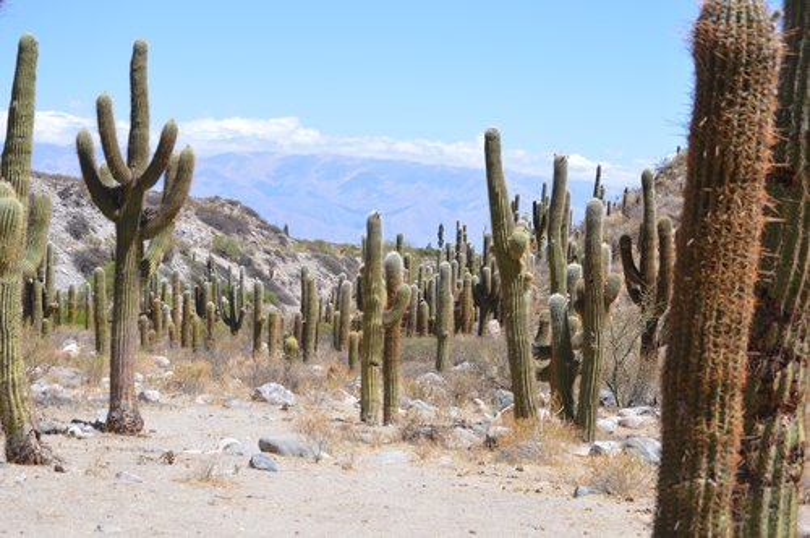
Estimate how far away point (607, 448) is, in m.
13.133
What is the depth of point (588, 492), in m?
11.125
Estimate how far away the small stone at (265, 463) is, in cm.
1172.7
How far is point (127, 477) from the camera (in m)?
10.484
